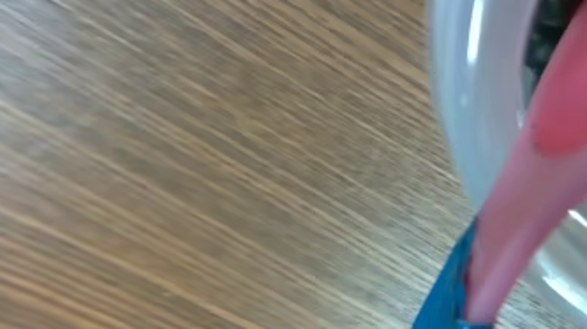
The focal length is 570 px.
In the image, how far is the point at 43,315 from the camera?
19.1 cm

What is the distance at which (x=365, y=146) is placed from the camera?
0.462ft

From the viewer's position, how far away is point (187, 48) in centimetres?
13.6

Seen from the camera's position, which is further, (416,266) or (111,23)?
(416,266)

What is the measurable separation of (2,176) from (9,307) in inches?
2.01

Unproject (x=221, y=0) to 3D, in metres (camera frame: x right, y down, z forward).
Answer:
(-0.015, -0.036, 0.129)

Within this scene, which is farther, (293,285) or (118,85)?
(293,285)

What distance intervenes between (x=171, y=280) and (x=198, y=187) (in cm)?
3.5

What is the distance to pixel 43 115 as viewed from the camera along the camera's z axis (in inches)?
5.99

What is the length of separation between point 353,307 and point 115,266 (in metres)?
0.07

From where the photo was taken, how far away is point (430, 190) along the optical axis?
14.4cm

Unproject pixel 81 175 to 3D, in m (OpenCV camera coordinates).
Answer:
(-0.055, 0.003, 0.160)

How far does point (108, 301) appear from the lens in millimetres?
183

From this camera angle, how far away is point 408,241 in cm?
15.3

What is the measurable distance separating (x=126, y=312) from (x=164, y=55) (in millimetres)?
88

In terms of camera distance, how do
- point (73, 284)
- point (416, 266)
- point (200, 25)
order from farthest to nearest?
point (73, 284) > point (416, 266) > point (200, 25)

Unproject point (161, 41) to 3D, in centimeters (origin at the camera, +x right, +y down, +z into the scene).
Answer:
(-3.0, -2.8, 13.6)

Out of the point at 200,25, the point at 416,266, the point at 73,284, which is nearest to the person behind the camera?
the point at 200,25

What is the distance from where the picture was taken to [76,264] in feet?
0.58

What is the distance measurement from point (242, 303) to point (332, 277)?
3.0 centimetres

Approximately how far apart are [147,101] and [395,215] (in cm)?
6.9

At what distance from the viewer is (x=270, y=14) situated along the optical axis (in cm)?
12.9
